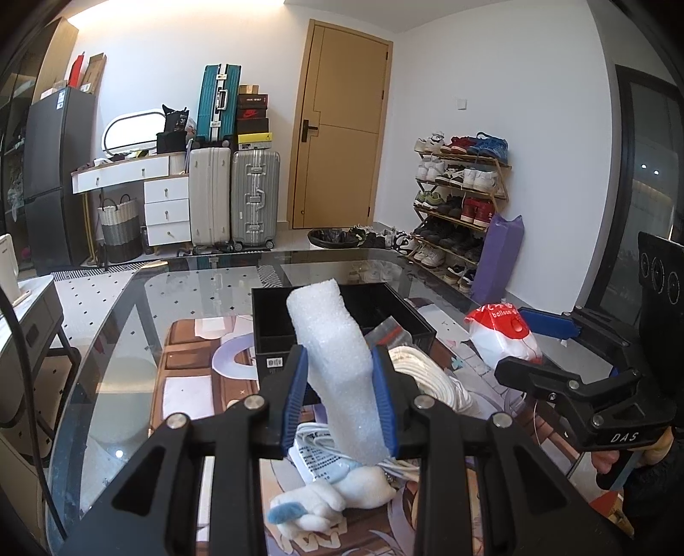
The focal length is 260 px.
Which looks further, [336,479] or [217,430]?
[336,479]

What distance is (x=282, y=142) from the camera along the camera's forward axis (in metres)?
2.044

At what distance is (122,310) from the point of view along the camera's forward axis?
0.326m

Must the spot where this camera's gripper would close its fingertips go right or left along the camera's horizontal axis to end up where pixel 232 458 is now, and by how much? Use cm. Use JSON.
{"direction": "left", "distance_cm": 2.7}

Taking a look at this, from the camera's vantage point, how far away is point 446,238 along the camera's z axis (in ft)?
5.547

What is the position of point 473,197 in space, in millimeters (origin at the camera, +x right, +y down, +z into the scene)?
(848, -556, 1462)

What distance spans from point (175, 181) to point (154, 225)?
13.71 inches

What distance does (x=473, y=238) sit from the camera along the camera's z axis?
62.56 inches

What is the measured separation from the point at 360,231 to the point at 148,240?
1.734m

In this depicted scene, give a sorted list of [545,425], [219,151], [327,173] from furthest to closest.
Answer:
[327,173] → [219,151] → [545,425]

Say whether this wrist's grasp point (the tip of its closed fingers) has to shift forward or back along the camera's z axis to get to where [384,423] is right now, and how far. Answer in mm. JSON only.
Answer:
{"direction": "back", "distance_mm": 50}

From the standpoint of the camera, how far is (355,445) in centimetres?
9.8

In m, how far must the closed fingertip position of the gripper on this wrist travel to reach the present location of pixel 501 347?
0.101

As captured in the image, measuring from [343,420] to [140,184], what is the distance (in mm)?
2294

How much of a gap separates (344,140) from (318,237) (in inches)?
56.38

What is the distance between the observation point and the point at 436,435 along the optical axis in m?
0.062

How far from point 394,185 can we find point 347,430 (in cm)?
258.6

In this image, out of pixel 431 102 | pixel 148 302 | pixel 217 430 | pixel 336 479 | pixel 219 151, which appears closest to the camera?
pixel 217 430

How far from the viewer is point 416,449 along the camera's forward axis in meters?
0.064

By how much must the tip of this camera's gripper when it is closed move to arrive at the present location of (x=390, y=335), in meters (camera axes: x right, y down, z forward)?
(0.045, 0.012, 0.102)

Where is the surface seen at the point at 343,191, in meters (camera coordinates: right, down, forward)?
(0.036, -0.927, 2.523)

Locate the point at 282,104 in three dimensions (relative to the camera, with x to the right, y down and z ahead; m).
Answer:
(-0.505, -1.570, 1.859)

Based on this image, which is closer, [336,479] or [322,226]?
[336,479]

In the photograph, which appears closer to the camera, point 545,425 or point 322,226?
point 545,425

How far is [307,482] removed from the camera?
0.160m

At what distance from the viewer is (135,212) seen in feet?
4.812

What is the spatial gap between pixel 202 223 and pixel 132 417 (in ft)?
5.732
